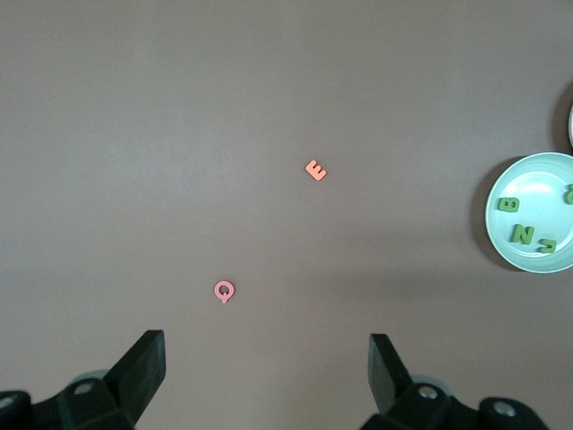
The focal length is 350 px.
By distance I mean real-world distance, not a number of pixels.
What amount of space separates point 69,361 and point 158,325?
176 millimetres

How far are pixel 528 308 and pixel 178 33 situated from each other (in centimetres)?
76.1

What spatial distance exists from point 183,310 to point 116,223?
18.9 cm

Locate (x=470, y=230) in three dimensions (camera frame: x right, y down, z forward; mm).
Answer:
(311, 20, 592)

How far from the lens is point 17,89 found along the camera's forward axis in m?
0.580

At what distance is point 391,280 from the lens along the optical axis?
0.599 meters

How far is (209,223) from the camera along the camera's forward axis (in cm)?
59.4

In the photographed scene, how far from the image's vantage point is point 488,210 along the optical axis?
0.566 metres

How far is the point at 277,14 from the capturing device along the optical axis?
0.569 m

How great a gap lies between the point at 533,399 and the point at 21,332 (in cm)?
91.5

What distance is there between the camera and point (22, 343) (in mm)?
611

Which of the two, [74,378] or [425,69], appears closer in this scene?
[425,69]

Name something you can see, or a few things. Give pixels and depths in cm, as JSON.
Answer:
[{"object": "green plate", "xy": [501, 233], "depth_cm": 58.6}]

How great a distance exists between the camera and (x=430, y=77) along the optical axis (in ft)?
1.886

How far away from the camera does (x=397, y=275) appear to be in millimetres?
598

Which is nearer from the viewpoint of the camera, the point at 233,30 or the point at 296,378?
the point at 233,30

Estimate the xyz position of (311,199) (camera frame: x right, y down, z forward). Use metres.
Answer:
(0.037, -0.033, 0.590)
